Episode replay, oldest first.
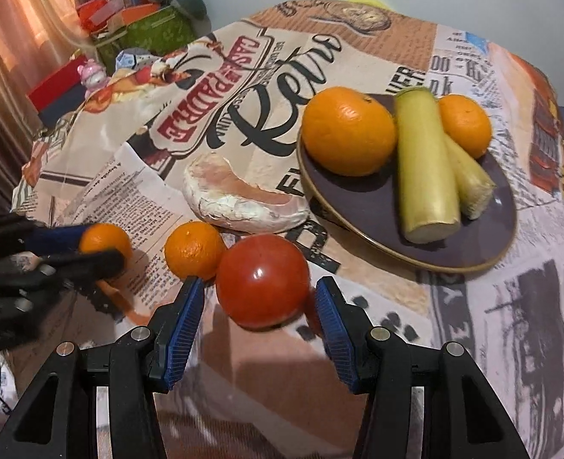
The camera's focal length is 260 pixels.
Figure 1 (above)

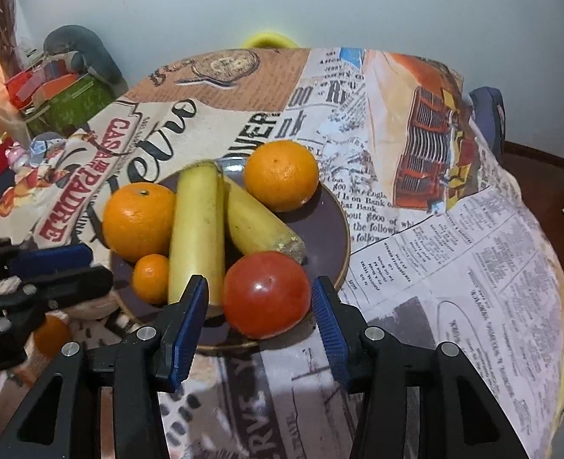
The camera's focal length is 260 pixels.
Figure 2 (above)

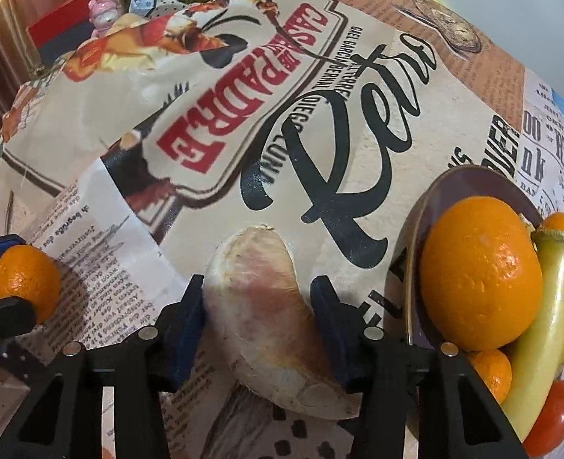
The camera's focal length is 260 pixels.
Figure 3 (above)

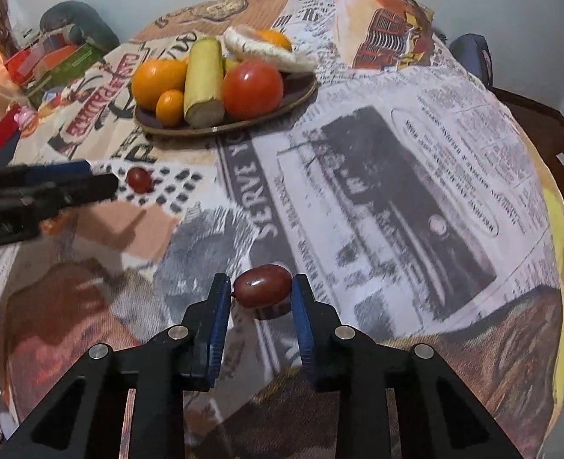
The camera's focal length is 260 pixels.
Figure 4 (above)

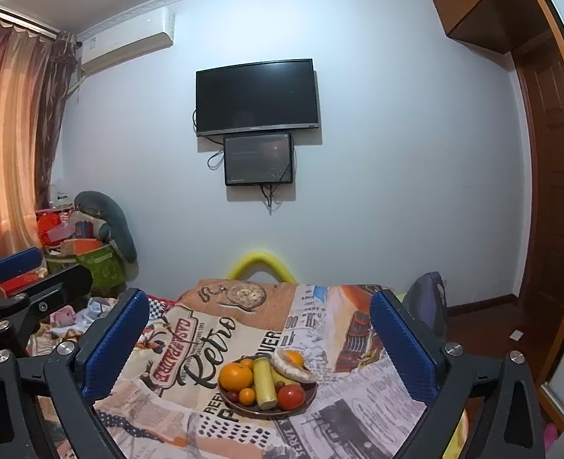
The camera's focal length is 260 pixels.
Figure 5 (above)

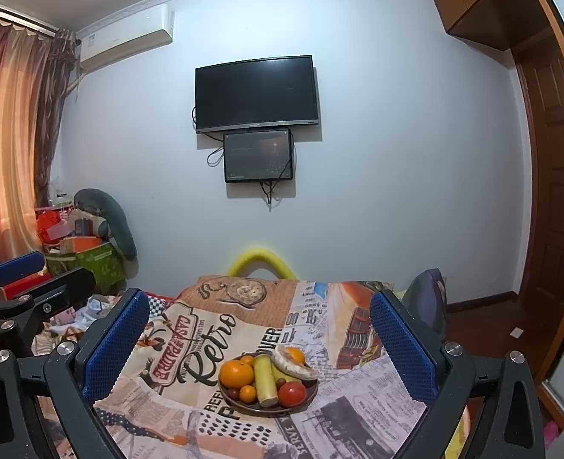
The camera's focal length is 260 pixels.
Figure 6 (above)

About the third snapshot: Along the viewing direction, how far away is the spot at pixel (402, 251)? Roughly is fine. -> About 13 centimeters.
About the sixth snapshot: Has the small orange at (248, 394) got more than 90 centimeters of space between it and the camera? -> No
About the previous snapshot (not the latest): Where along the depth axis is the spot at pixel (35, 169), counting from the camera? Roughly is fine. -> The spot at pixel (35, 169) sits about 131 centimeters away.
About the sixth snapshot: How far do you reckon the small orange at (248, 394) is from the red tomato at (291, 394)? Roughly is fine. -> roughly 8 centimeters
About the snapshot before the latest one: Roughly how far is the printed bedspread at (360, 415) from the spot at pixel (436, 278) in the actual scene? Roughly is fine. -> My estimate is 129 centimeters.
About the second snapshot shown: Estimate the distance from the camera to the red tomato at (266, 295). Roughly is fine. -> 13 centimeters or so.
